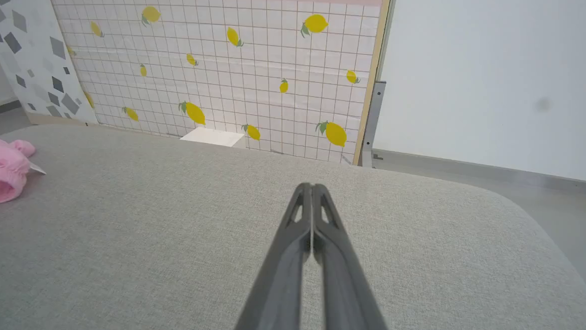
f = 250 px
[INFO] the spot at pixel (407, 311) camera range (millimeters): 226
[INFO] the spot at pixel (410, 127) camera range (millimeters): 920
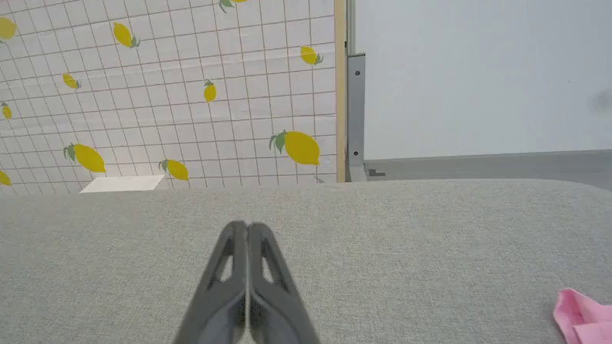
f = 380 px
[INFO] the spot at pixel (7, 308) camera range (millimeters): 258
[INFO] the spot at pixel (594, 249) camera range (millimeters): 333
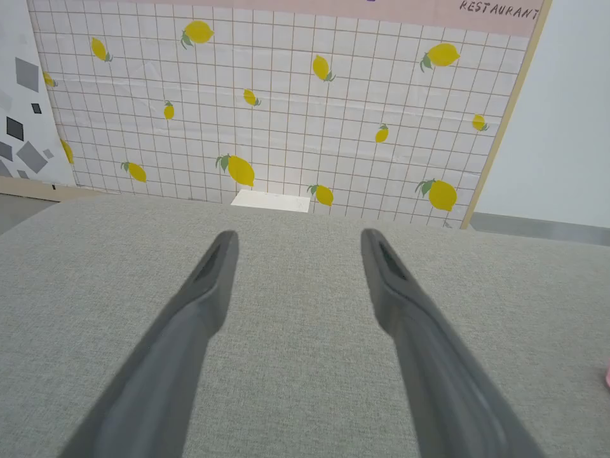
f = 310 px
[INFO] the spot at pixel (291, 280) camera range (millimeters): 290
[INFO] the spot at pixel (546, 388) camera range (millimeters): 223
